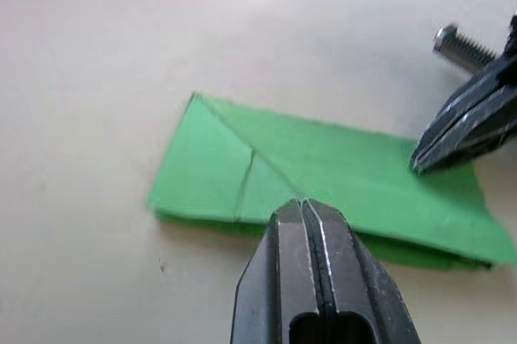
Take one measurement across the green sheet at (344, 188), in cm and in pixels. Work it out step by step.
Real span ≈ 14.7 cm
Endpoints: (167, 152), (494, 219)
Span in pixels = √((494 - 167)² + (219 - 152)²) = 334 px
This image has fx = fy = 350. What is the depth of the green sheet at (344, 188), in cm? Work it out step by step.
Distance = focal length · real span / span in pixels = 350 · 14.7 / 334 = 15.4 cm
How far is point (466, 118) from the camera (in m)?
0.16
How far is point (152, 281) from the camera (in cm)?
12.3
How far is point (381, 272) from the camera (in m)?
0.07
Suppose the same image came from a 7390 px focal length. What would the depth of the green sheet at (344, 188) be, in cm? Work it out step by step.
Distance = focal length · real span / span in pixels = 7390 · 14.7 / 334 = 325.2 cm
